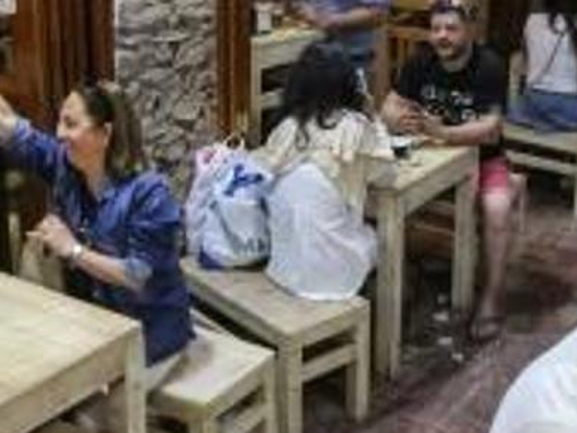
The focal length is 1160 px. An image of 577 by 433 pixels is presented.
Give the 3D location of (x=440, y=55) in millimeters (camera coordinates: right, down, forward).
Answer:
(724, -761, 5469)

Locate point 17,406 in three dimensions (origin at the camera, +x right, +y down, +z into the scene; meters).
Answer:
(-0.64, 0.46, 2.90)

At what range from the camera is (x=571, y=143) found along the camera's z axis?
6596 millimetres

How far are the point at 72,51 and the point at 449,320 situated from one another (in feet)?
6.75

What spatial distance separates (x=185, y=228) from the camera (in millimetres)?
4628

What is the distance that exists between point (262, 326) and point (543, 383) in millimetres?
1975

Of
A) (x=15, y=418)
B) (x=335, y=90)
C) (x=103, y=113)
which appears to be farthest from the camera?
(x=335, y=90)

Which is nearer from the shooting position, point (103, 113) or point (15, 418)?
point (15, 418)

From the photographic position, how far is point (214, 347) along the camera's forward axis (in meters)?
3.93

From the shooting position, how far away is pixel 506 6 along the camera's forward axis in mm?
8950

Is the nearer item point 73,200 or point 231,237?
point 73,200

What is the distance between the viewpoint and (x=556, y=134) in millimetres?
6679

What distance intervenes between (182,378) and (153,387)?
10cm

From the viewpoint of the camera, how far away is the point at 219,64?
17.3 feet

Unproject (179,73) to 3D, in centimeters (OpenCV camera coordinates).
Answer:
(-46, -61, 510)

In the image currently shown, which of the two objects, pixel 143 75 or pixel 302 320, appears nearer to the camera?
pixel 302 320

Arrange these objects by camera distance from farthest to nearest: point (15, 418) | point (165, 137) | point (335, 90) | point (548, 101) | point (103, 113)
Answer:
1. point (548, 101)
2. point (165, 137)
3. point (335, 90)
4. point (103, 113)
5. point (15, 418)

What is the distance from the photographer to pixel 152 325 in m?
3.71

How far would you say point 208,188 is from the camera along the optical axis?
4.52m

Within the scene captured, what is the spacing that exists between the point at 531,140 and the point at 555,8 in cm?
79

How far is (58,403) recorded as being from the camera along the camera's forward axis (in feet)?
9.98

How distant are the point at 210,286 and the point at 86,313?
3.66 feet

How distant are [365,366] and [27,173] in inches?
59.8
